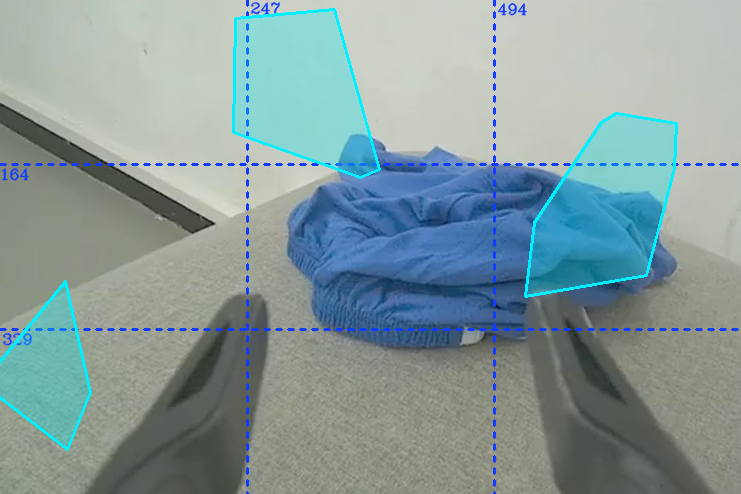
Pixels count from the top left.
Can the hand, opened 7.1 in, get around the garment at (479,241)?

Yes.

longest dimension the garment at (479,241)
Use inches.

7.7

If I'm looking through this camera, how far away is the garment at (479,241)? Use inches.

12.9

